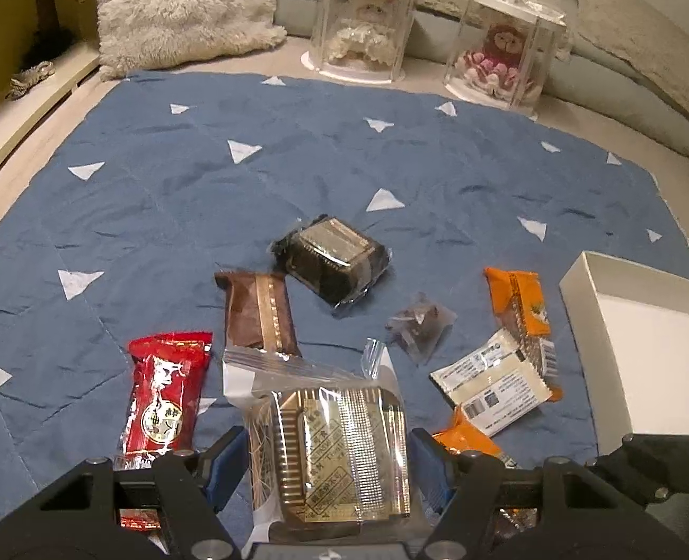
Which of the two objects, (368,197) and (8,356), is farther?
(368,197)

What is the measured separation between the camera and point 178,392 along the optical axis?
213mm

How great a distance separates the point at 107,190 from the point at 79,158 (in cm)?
8.7

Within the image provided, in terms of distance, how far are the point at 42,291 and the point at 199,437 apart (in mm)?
184

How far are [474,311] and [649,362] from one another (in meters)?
0.216

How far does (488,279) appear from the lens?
0.357 meters

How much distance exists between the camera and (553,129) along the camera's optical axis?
0.586m

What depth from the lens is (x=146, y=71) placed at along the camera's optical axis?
0.513 m

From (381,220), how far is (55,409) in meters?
0.324

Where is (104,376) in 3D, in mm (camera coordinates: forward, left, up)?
(227, 163, -60)

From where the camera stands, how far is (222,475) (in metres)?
0.099

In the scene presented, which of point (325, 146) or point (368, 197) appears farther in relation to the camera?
point (325, 146)

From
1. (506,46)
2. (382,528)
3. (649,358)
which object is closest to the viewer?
(382,528)

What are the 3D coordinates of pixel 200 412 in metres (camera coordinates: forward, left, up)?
(0.229, 0.092, -0.082)

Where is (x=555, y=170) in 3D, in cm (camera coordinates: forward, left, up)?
(50.5, -30.5, 17.0)

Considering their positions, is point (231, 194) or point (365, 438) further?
point (231, 194)

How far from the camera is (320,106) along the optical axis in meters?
0.509

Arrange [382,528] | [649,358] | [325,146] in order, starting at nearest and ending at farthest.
[382,528]
[649,358]
[325,146]

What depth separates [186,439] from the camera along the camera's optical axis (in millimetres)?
206

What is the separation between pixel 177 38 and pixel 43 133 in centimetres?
26.5

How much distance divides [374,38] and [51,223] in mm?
576

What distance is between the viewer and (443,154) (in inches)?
18.61

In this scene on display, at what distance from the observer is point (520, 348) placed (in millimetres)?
283
